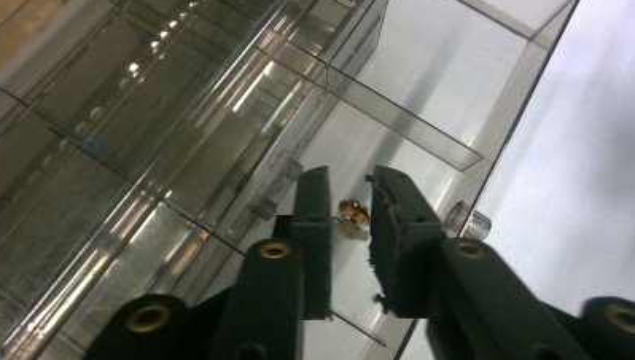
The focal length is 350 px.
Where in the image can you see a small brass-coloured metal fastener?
[352, 217]

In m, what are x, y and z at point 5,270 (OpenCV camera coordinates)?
(-0.164, 0.047, 0.180)

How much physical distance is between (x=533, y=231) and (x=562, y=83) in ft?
0.338

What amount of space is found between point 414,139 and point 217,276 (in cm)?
14.0

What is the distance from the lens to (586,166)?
0.688ft

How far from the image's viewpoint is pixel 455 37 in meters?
0.235

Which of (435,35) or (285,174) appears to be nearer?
(285,174)

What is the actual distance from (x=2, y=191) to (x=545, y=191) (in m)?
0.311

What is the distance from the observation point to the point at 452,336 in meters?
0.063

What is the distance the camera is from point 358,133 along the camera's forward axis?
0.705ft

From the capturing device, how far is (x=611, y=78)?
22.6 centimetres

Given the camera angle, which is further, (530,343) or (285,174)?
(285,174)

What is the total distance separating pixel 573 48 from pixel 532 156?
88mm

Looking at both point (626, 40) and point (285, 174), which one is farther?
point (626, 40)

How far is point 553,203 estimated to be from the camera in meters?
0.203

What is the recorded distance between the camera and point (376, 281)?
19.1cm

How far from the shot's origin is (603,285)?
191mm

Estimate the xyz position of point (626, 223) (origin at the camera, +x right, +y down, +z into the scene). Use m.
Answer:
(0.181, 0.026, 0.200)
